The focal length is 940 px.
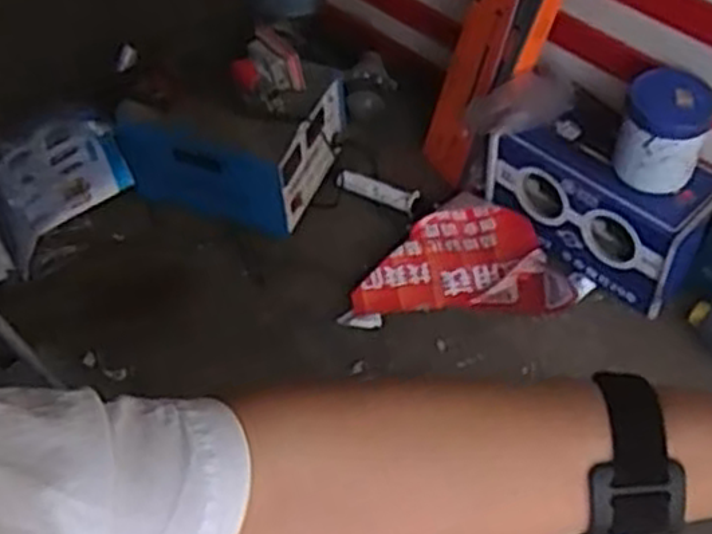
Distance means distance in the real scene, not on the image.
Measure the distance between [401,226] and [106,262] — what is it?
467 mm

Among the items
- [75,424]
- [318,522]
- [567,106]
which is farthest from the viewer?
[567,106]

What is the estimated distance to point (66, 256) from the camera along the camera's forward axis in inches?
57.44

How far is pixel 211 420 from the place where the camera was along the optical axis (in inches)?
13.02

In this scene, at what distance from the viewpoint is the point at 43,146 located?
4.873 feet

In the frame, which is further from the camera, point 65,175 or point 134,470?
point 65,175

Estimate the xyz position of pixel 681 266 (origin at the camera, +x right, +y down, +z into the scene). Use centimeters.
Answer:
(47.5, -0.1, 136.0)

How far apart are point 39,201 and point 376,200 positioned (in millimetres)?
521

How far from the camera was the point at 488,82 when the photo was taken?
4.782 feet

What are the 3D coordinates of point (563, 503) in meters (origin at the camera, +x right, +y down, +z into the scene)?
(0.079, 0.089, 0.353)

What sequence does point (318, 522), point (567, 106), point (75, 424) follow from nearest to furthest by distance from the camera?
point (75, 424) → point (318, 522) → point (567, 106)

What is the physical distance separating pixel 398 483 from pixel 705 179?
1.116 metres

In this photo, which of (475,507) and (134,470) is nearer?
(134,470)

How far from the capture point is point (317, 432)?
347mm

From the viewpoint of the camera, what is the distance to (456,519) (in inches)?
13.99

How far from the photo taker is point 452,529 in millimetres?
358

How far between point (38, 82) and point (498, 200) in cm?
96.3

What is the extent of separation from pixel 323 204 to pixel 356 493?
1228 mm

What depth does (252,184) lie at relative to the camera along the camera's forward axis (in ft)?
4.643

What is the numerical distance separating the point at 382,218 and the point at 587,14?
0.442 m

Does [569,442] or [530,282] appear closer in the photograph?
[569,442]

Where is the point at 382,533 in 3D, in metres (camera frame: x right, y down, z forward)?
(0.010, 0.101, 0.355)

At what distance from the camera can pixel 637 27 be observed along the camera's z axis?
130.8 centimetres
